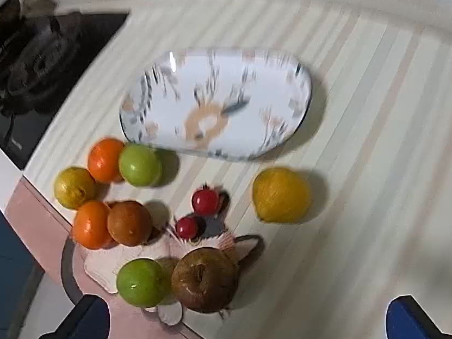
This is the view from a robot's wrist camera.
Sweeping sideways from the photo's centre, which direction gets you to the darker orange-brown fruit @ x=129, y=221 before you hit the edge, left or right?
left
A point further along the ray from the orange @ x=92, y=224 past the yellow lemon-like fruit @ x=280, y=195 lies on which side of the yellow lemon-like fruit @ x=280, y=195, left or right?
right
To push the orange @ x=92, y=224 off the nearer of the photo's left and right edges, which side of it do I poke, left or right?
right
Would light from a torch held at the yellow lemon-like fruit @ x=280, y=195 have to travel left or right across the picture to reach the darker orange-brown fruit @ x=129, y=221?
left
